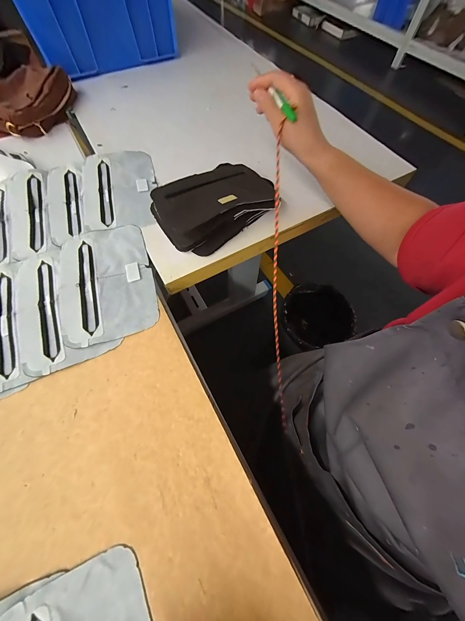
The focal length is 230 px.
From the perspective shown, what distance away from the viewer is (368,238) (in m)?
0.37

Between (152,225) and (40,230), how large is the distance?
18.4 cm

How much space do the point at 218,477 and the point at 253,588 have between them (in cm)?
9.1

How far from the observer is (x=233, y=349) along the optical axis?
108.4cm

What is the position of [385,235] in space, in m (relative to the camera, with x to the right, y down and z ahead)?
(0.230, -0.113, 0.351)

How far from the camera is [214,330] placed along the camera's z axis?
1087 mm

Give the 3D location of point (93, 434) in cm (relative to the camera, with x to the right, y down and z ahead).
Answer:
(-16.2, 14.3, 27.1)

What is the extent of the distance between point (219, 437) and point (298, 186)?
0.45 meters

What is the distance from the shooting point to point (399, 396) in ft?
0.65

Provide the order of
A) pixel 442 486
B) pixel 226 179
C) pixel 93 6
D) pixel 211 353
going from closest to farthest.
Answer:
pixel 442 486, pixel 226 179, pixel 93 6, pixel 211 353

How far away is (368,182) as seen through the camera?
32.8cm

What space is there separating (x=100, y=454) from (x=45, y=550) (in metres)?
0.09

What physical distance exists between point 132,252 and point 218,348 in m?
0.75

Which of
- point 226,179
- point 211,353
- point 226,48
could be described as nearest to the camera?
point 226,179

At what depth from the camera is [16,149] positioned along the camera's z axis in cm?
47.2

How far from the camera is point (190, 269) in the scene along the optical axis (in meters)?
0.36

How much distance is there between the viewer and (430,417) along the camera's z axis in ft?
0.59

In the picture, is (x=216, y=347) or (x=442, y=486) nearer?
(x=442, y=486)

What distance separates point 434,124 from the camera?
181.4 cm

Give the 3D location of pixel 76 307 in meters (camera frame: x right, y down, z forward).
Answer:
(-0.220, -0.004, 0.329)

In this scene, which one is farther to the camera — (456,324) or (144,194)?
(144,194)

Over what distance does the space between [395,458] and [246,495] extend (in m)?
0.15

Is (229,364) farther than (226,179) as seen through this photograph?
Yes
